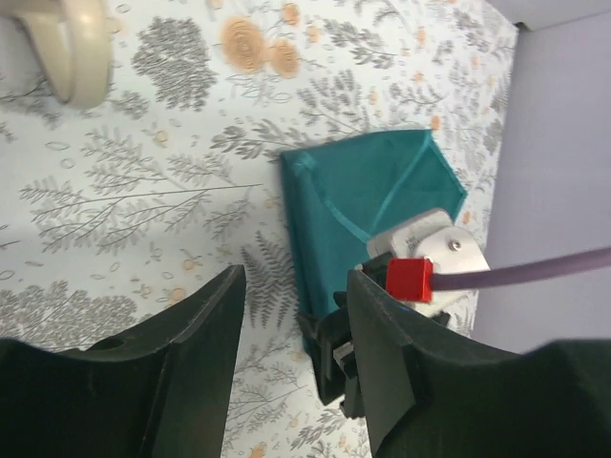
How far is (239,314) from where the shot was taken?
13.9cm

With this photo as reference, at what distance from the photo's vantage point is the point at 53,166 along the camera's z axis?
22.3 centimetres

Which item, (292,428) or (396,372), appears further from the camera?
(292,428)

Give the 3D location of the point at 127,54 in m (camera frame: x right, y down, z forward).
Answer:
(-0.111, -0.115, 0.240)

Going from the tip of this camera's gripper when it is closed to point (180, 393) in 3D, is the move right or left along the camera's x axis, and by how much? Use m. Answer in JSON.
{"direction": "left", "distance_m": 0.021}

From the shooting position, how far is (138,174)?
0.256m

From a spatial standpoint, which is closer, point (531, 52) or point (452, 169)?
point (452, 169)

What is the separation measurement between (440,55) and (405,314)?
0.471 metres

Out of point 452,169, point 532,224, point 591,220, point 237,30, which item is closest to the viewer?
point 237,30

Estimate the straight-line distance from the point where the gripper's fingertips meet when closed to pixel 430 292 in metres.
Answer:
0.062

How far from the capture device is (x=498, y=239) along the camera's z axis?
0.660 m

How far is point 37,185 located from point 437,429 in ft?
0.805

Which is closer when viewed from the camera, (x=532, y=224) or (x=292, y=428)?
(x=292, y=428)

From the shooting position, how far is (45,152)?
21.9 cm

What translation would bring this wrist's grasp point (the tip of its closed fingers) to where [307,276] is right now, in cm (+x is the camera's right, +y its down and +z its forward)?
(1.1, 2.3, 20.6)

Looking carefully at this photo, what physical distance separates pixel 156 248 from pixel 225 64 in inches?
5.86

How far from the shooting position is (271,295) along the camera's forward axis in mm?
347

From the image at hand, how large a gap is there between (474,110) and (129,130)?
1.593ft

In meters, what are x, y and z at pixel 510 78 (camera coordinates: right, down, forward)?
(0.348, -0.252, 0.608)

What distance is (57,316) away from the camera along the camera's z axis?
0.236 m

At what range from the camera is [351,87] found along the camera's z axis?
0.375m

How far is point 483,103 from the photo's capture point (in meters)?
0.560

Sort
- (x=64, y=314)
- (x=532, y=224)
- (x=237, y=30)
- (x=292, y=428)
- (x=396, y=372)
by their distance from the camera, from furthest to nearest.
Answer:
1. (x=532, y=224)
2. (x=292, y=428)
3. (x=237, y=30)
4. (x=64, y=314)
5. (x=396, y=372)

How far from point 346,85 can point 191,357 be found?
34.5 centimetres

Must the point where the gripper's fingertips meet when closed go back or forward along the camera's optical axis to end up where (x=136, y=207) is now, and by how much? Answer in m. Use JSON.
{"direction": "forward", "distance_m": 0.108}

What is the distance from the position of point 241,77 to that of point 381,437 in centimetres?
27.6

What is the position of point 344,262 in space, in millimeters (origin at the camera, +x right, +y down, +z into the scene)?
(49, 32, 402)
